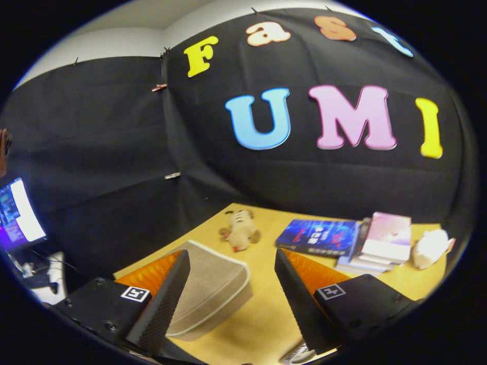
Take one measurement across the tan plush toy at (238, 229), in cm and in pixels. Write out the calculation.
Physical size ≈ 13.2 cm
Opposite edges: (222, 235), (254, 224)
Apparent size = sqrt((254 - 222)^2 + (235 - 224)^2) = 34 px
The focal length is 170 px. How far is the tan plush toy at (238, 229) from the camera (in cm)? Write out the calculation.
Depth = focal length * physical size / apparent size = 170 * 13.2 / 34 = 66.0 cm
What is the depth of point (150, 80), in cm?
93.2
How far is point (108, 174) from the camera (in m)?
0.787
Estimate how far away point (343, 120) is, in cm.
55.3
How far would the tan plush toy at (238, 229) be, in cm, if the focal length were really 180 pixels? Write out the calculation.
Depth = focal length * physical size / apparent size = 180 * 13.2 / 34 = 69.9 cm
